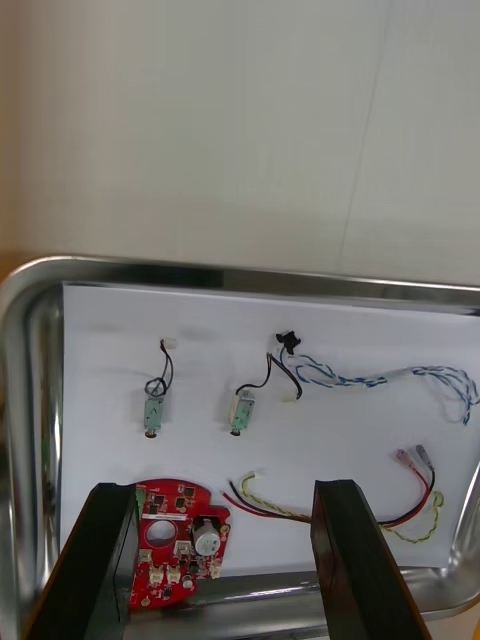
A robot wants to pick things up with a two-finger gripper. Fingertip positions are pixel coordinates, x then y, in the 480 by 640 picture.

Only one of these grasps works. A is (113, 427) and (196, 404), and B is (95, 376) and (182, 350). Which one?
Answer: A

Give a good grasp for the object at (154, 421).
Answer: [[122, 406], [180, 414]]

